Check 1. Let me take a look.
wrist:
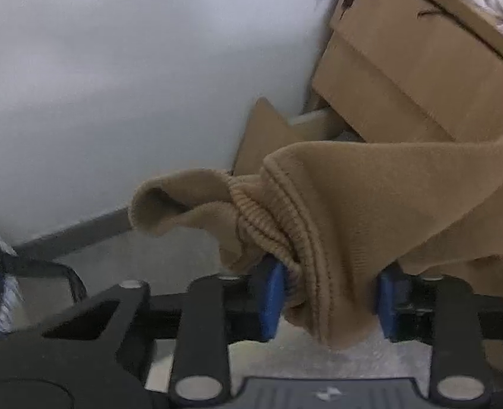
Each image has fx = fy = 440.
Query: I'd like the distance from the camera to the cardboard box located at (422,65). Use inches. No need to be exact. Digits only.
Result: 25
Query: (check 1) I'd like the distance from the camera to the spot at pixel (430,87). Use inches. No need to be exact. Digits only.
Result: 25
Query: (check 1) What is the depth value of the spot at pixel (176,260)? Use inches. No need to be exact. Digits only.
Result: 37
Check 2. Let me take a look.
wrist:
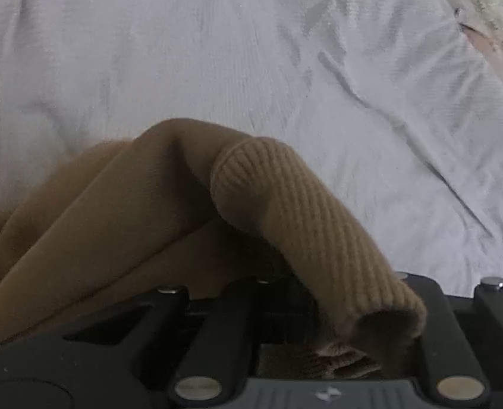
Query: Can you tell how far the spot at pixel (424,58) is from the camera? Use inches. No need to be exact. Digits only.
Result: 24
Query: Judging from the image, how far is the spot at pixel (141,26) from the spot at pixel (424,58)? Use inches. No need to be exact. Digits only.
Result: 17
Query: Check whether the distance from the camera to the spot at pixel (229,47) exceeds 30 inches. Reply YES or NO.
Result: NO.
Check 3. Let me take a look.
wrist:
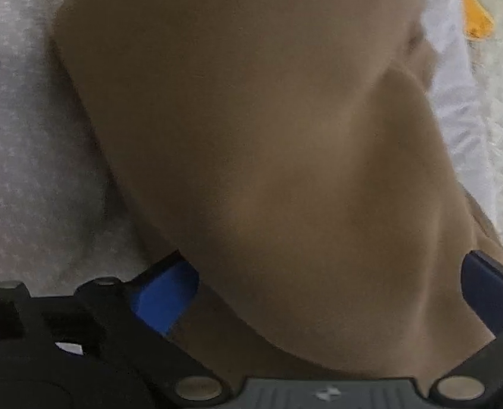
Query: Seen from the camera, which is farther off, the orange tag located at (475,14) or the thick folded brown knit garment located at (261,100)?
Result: orange tag
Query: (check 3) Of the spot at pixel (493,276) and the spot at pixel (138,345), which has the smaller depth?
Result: spot at pixel (138,345)
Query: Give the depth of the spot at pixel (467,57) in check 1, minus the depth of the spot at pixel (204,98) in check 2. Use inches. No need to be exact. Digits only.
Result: 6
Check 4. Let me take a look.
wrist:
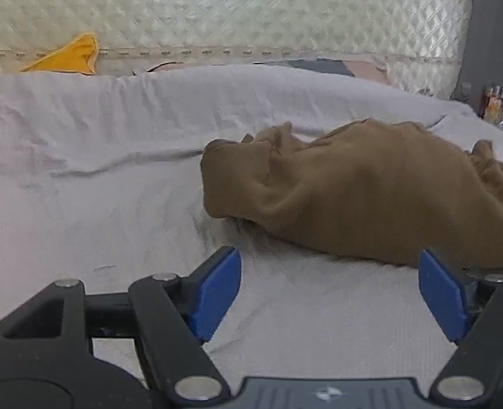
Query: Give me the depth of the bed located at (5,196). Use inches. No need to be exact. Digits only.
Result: 27
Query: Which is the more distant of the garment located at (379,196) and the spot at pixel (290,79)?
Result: spot at pixel (290,79)
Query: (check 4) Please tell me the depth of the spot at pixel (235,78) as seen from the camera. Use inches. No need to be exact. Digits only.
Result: 36
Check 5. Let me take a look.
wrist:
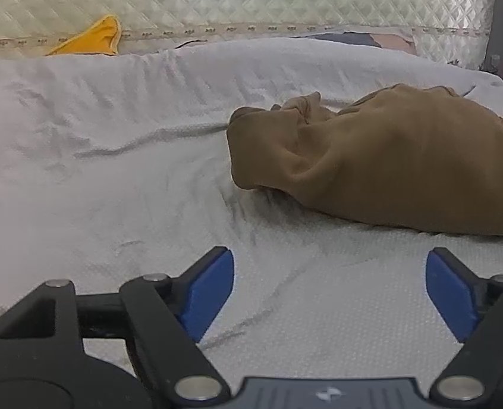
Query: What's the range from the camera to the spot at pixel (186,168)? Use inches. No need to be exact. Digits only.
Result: 29
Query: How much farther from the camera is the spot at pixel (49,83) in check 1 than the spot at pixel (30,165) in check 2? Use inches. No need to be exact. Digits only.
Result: 10
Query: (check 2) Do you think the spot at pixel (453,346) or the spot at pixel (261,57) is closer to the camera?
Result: spot at pixel (453,346)
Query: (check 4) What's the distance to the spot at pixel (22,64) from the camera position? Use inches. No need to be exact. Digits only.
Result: 41
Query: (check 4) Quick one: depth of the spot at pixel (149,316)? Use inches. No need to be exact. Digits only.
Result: 3
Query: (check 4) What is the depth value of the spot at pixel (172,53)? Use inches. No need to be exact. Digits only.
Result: 46
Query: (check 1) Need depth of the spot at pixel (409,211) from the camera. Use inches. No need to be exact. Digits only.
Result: 4
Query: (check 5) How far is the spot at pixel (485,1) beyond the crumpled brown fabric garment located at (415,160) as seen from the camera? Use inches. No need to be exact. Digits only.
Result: 31
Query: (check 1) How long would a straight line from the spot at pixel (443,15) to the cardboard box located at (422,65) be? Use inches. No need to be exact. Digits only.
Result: 4
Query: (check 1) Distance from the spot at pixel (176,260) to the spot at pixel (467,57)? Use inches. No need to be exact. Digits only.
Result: 27
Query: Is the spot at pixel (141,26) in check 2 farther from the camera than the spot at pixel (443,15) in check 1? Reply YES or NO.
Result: NO.
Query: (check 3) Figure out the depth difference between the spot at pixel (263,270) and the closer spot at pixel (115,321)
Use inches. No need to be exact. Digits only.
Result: 1
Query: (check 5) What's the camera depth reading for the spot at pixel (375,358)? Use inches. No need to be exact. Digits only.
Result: 15
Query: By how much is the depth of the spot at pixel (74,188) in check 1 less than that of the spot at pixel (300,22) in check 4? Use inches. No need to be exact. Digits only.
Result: 19
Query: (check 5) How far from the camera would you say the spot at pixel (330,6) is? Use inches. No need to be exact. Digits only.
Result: 47
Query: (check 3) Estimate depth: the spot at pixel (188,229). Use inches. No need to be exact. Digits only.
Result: 4
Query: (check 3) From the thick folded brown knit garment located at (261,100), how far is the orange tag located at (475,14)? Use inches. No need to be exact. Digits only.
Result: 37
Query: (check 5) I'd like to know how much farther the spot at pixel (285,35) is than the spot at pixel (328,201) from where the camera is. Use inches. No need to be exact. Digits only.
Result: 26
